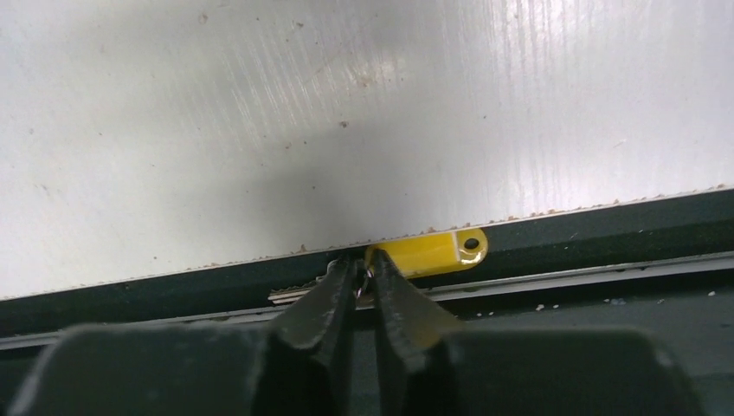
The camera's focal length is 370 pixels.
What's the depth of the point at (352, 149) in this frame? No need to be exact. Write numbers in words.
Answer: one hundred fourteen millimetres
How far is the point at (697, 327) from where the picture was taken? No need to be exact. Write numbers in words.
Answer: one hundred twenty-four millimetres
distance from camera to the point at (286, 180)? No need to be exact. Write numbers in words.
Answer: one hundred twenty-one millimetres
What is the true 3D distance from the point at (352, 149) to the point at (150, 249)? No need to be exact. Write numbers in words.
Answer: ninety millimetres
depth of the point at (150, 249)
No need to be exact. Write numbers in words.
Answer: one hundred forty-two millimetres
How far away does the point at (522, 302) sit from the point where this was shot? No need to be exact. Write numbers in words.
Answer: one hundred thirty-five millimetres
Is the distance from the camera to the point at (572, 84) smaller than the distance from the camera to the point at (374, 364)?
Answer: yes
